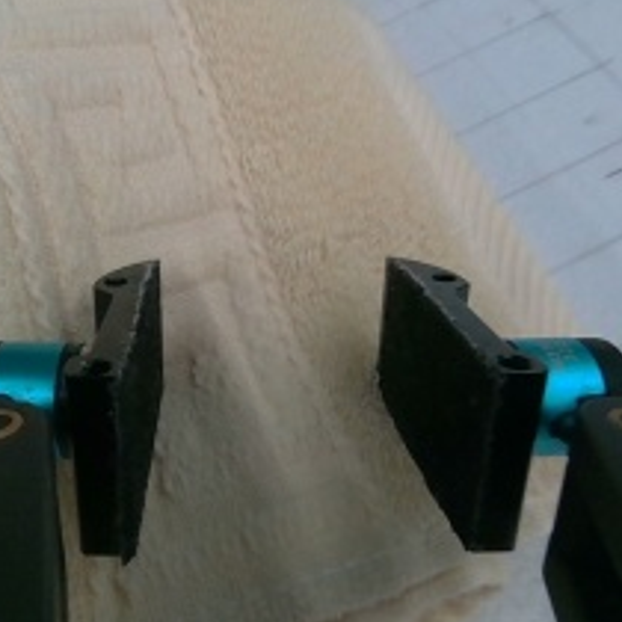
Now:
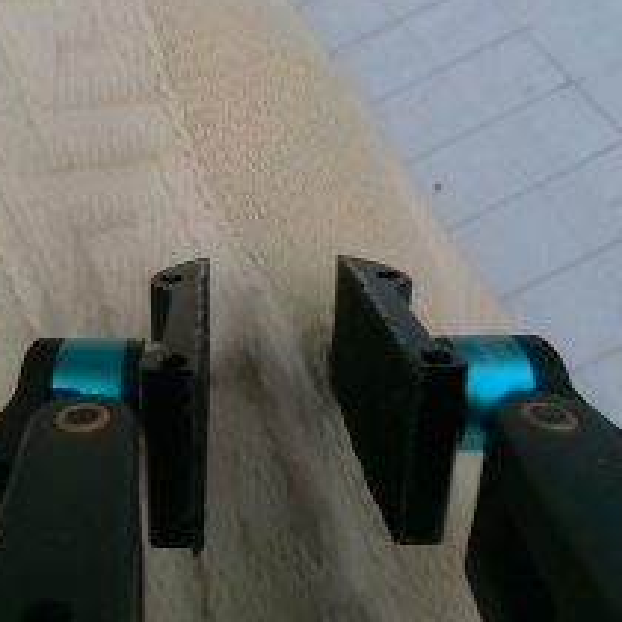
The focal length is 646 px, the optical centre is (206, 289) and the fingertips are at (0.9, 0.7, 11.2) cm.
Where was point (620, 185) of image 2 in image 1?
[593, 106]
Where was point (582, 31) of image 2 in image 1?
out of view
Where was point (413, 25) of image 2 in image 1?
out of view
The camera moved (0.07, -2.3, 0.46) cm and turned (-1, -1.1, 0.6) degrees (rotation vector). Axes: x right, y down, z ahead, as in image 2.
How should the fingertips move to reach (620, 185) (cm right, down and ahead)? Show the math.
In image 1: (593, 106)
Lens distortion: small
Corrected for the turn = (593, 106) rotated by (1, 1.1, -0.6) degrees = (610, 87)
Parallax in y = 87 - 185 = -98 px
Pixels from centre = 87 - 289 = -202 px
Depth = (focal length * move down - pixels from centre * move ahead) / parallax = (646 * (-2.3) - (-202) * 0.46) / (-98) = (-1485.8 - (-92.92)) / (-98) = -1392.88 / (-98) = 14.2 cm
Right of the camera = (x - centre x) * depth / focal length = (620 - 206) * 14.2 / 646 = 9.1 cm
Down from the camera = (y - centre y) * depth / focal length = (185 - 289) * 14.2 / 646 = -2.3 cm
From the fingertips = (right, down, depth) - fingertips = (9.1, -2.3, 14.2) - (0.9, 0.7, 11.2) = (8.2, -3.0, 3.0) cm
Would the fingertips close on that exact spot? no
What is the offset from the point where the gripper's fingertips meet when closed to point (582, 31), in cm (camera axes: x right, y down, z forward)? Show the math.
In image 1: out of view, so can't triangulate
Estimated depth ~ 15.8 cm
Right of the camera = (x - centre x) * depth / focal length = (582 - 206) * 15.8 / 646 = 9.2 cm
Down from the camera = (y - centre y) * depth / focal length = (31 - 289) * 15.8 / 646 = -6.3 cm
From the fingertips = (right, down, depth) - fingertips = (9.2, -6.3, 15.8) - (0.9, 0.7, 11.2) = (8.3, -7.0, 4.6) cm
Would the fingertips close on that exact spot? no
